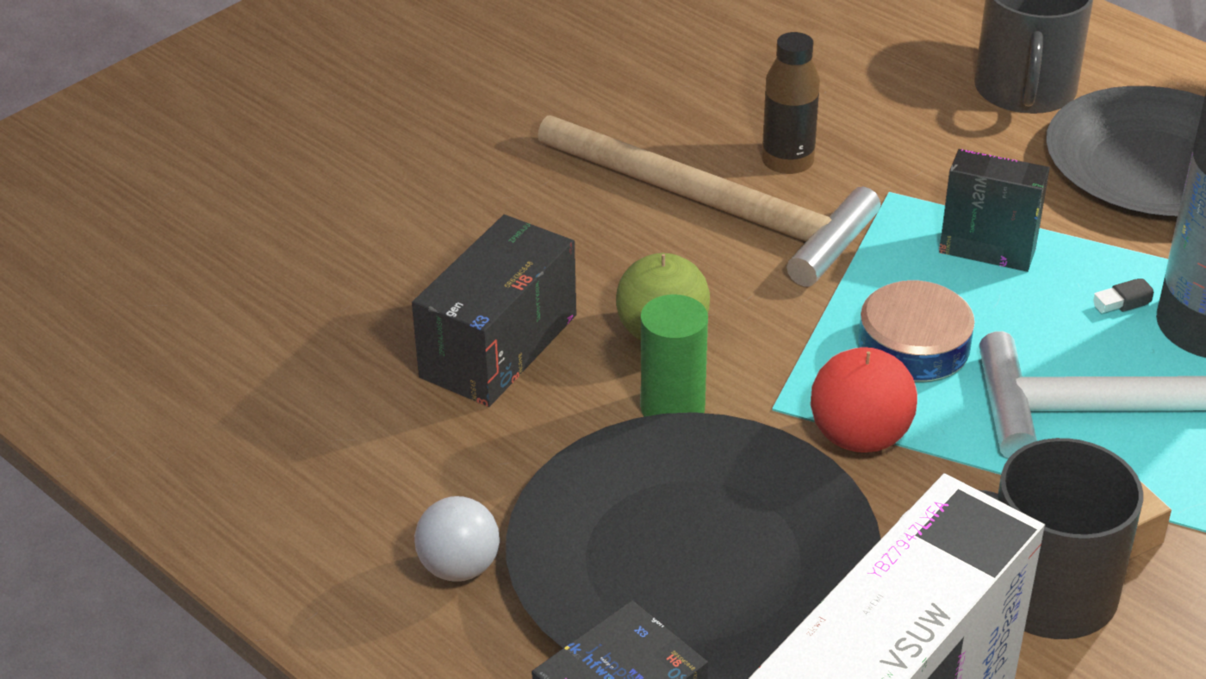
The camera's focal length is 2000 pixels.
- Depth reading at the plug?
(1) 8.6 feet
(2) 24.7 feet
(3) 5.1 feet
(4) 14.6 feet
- (3)
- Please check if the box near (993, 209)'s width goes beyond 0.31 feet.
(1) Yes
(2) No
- (2)
